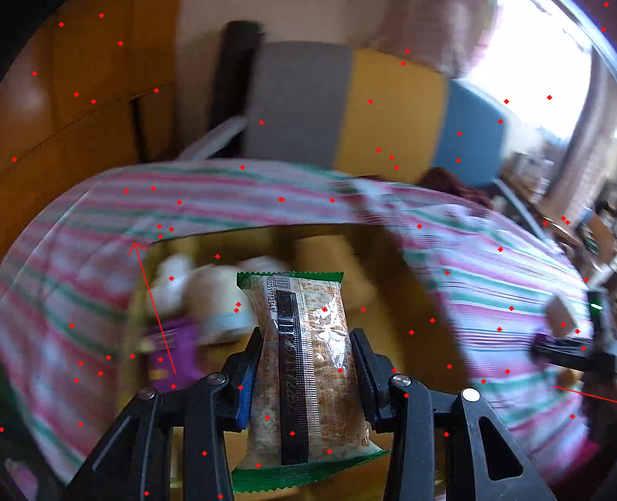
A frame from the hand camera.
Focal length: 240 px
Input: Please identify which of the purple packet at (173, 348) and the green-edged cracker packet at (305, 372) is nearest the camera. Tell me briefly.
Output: The green-edged cracker packet, I think.
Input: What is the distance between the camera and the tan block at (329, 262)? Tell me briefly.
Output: Depth: 220 millimeters.
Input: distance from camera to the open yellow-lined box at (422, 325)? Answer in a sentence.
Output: Its depth is about 215 millimeters.
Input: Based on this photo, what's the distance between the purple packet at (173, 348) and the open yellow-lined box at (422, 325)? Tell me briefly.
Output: 232 millimeters
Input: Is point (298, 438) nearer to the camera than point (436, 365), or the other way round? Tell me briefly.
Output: Closer: point (298, 438)
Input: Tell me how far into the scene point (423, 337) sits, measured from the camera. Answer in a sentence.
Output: It's 214 millimeters away.
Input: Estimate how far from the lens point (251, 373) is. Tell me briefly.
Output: About 80 millimeters from the camera.
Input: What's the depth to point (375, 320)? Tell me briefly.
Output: Looks like 238 millimeters.
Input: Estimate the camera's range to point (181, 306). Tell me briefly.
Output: 195 millimeters from the camera.
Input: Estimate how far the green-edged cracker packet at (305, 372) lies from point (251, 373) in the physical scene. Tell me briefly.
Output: ~21 millimeters
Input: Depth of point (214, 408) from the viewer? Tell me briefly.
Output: Around 58 millimeters.
